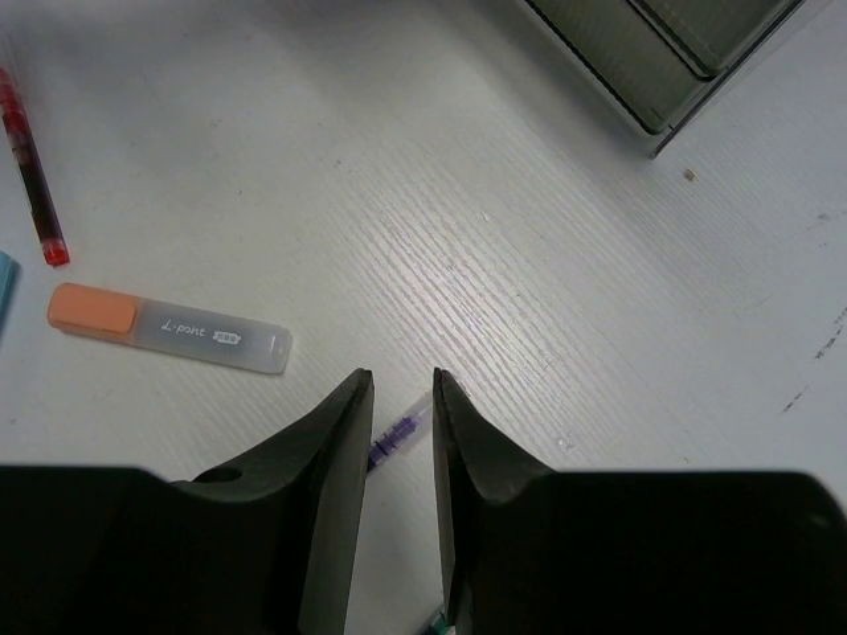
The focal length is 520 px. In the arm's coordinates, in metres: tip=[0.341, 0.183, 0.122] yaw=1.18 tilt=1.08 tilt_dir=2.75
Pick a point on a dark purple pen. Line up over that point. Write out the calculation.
Dark purple pen: pixel (397, 434)
Where the gripper would land: (407, 401)
Error right in the image ≈ -0.004 m
Error up in the image ≈ -0.016 m
Image right, in the arm's axes = (cos(yaw), sin(yaw)) = (cos(1.18), sin(1.18)) = (0.381, 0.925)
Image up, in the arm's axes = (-sin(yaw), cos(yaw)) = (-0.925, 0.381)
Move = error right * image right + error up * image up = -0.004 * (0.381, 0.925) + (-0.016) * (-0.925, 0.381) = (0.013, -0.010) m
New position = tip + move = (0.341, 0.183) + (0.013, -0.010) = (0.354, 0.173) m
Length of the move = sqrt(0.013^2 + (-0.010)^2) = 0.016 m
Lined up before the move (within 0.02 m)? 0.016 < 0.02, so yes
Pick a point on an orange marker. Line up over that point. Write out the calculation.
Orange marker: pixel (168, 334)
Where the gripper would land: (407, 401)
Error right in the image ≈ -0.115 m
Error up in the image ≈ 0.029 m
Image right, in the arm's axes = (cos(yaw), sin(yaw)) = (cos(1.18), sin(1.18)) = (0.381, 0.925)
Image up, in the arm's axes = (-sin(yaw), cos(yaw)) = (-0.925, 0.381)
Move = error right * image right + error up * image up = -0.115 * (0.381, 0.925) + 0.029 * (-0.925, 0.381) = (-0.071, -0.095) m
New position = tip + move = (0.341, 0.183) + (-0.071, -0.095) = (0.270, 0.088) m
Length of the move = sqrt((-0.071)^2 + (-0.095)^2) = 0.119 m
Lined up before the move (within 0.02 m)? 0.119 >= 0.02, so no
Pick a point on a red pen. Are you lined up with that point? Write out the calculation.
Red pen: pixel (32, 166)
Where the gripper would land: (407, 401)
Error right in the image ≈ -0.198 m
Error up in the image ≈ 0.118 m
Image right, in the arm's axes = (cos(yaw), sin(yaw)) = (cos(1.18), sin(1.18)) = (0.381, 0.925)
Image up, in the arm's axes = (-sin(yaw), cos(yaw)) = (-0.925, 0.381)
Move = error right * image right + error up * image up = -0.198 * (0.381, 0.925) + 0.118 * (-0.925, 0.381) = (-0.185, -0.138) m
New position = tip + move = (0.341, 0.183) + (-0.185, -0.138) = (0.156, 0.045) m
Length of the move = sqrt((-0.185)^2 + (-0.138)^2) = 0.231 m
Lined up (within 0.02 m)? 0.231 >= 0.02, so no
